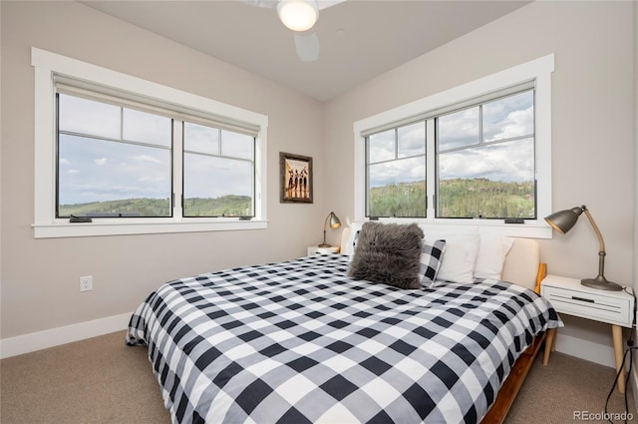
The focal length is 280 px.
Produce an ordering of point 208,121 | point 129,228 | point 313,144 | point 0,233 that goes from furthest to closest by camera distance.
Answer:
point 313,144 > point 208,121 > point 129,228 > point 0,233

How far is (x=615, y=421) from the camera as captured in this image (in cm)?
146

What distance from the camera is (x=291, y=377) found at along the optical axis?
2.81 feet

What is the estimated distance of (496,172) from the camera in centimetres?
256

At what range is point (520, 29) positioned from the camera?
2.34m

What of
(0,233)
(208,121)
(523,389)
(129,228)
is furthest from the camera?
(208,121)

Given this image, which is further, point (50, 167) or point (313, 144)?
point (313, 144)

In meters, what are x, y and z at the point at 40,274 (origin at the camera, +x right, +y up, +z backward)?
(-2.18, -0.49, -2.18)

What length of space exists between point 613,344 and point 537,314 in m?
0.65

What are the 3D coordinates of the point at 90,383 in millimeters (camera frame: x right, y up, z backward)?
(-1431, -1072, -1742)

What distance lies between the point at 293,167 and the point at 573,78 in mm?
2874

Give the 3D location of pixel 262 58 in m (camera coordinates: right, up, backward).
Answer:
(-0.62, 1.69, -3.06)

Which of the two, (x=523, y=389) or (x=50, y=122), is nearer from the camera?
(x=523, y=389)

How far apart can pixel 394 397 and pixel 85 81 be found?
10.4 feet

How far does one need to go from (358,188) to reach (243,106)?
5.72 feet

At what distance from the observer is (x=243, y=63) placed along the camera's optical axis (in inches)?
125

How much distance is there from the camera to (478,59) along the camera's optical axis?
8.48ft

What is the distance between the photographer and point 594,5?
2008 millimetres

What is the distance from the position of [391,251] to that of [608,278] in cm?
153

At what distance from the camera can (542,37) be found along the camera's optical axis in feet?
7.33

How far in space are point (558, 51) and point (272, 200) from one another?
3067 millimetres

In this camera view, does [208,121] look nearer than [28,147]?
No

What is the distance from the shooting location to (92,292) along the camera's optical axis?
2.39 metres
